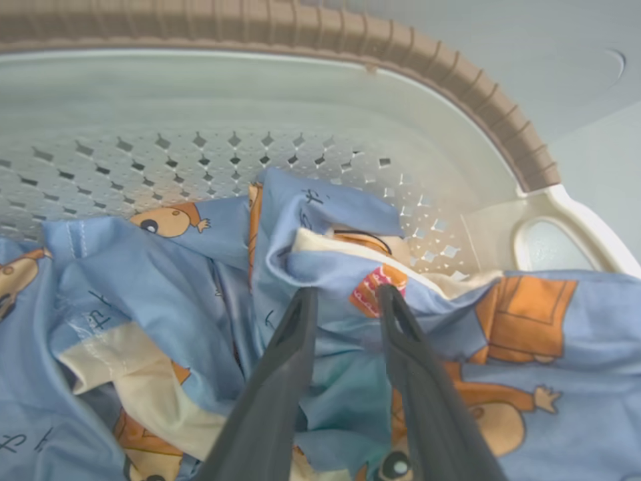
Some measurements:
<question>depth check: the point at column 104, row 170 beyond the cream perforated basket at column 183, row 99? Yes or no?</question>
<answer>yes</answer>
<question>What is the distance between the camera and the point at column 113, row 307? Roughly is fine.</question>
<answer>Close to 14 centimetres.</answer>
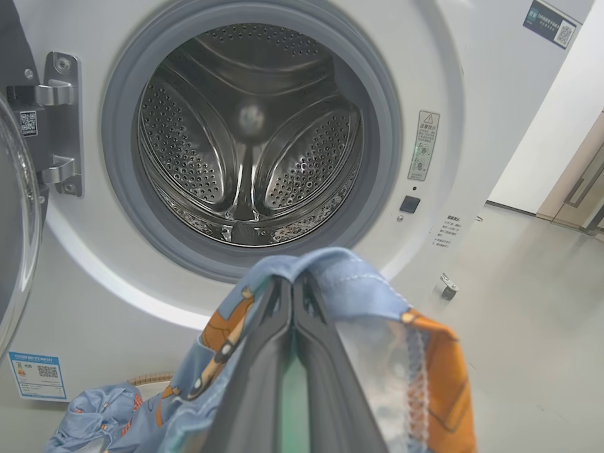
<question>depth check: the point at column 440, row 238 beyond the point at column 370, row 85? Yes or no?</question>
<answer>yes</answer>
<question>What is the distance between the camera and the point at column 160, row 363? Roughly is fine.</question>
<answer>Close to 44 centimetres.</answer>
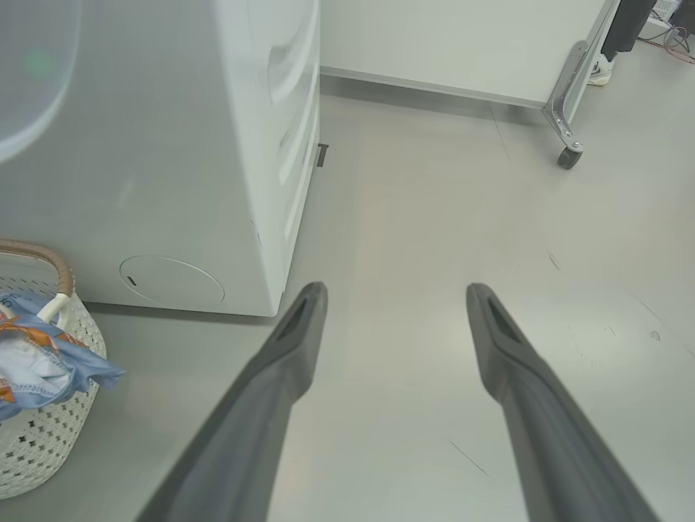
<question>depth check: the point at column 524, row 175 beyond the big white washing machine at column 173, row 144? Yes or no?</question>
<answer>yes</answer>
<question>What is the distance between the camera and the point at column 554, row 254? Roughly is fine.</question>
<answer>Close to 61 centimetres.</answer>
